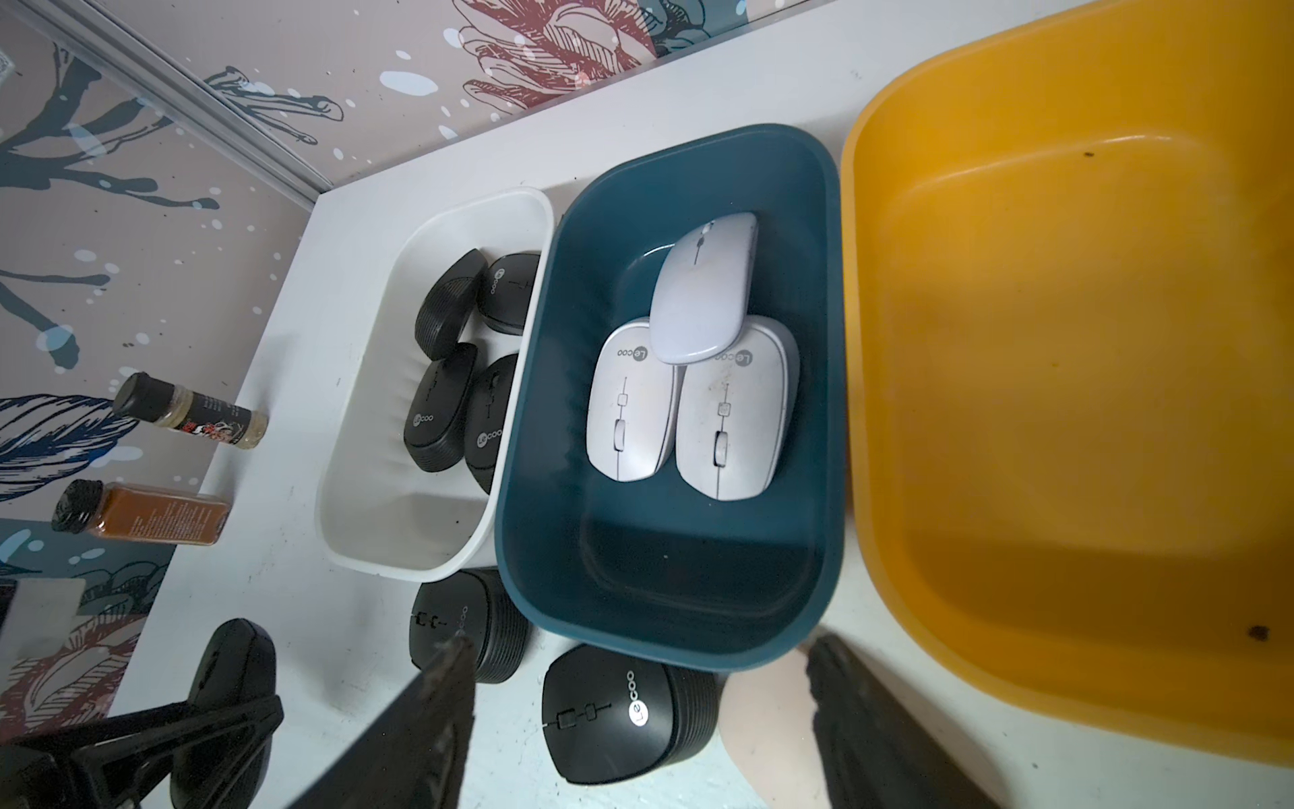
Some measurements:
Prompt: Pick the farther one: the blue bin at (654, 571) or the black mouse at (438, 408).
Response: the black mouse

Prompt: How long is the blue bin at (654, 571), as best you can tell? Spell it out.
Response: twenty-five centimetres

Prompt: i need the depth for the yellow bin at (1067, 175)
Spell it out.
Response: twenty-three centimetres

